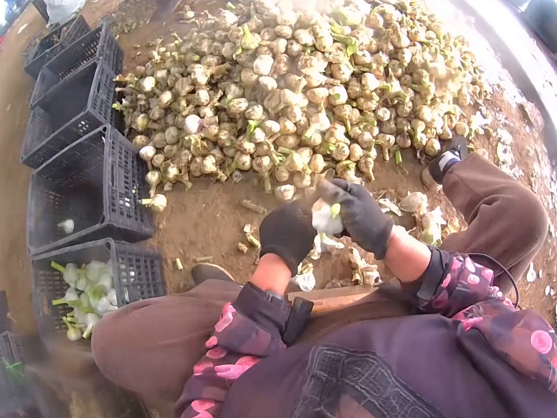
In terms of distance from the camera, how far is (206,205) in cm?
73.0

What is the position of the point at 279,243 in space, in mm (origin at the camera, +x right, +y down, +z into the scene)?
(2, 49, 360)

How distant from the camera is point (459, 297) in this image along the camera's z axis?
0.261m

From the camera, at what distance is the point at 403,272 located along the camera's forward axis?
31.5 cm

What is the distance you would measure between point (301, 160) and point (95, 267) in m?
0.724

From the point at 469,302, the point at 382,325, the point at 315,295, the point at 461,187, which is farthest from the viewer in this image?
the point at 315,295

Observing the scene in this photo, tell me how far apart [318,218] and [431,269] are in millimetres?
177

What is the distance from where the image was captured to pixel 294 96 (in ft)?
2.092

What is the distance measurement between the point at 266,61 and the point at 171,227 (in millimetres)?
553

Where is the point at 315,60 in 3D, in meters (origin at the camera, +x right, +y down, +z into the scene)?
(0.097, -0.394, 0.588)

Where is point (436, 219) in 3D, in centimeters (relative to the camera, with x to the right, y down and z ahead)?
(47.2, 2.8, 65.6)

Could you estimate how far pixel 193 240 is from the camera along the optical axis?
27.95 inches

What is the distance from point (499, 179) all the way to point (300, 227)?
1.471 ft

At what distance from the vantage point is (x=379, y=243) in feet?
1.038

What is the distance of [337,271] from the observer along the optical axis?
2.206 ft

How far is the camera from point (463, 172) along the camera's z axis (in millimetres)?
513

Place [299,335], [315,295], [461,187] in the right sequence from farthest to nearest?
[315,295]
[461,187]
[299,335]

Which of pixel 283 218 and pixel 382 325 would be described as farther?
pixel 283 218

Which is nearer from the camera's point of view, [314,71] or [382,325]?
[382,325]

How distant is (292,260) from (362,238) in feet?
0.332

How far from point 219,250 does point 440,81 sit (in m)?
0.898

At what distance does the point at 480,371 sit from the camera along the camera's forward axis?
0.408ft
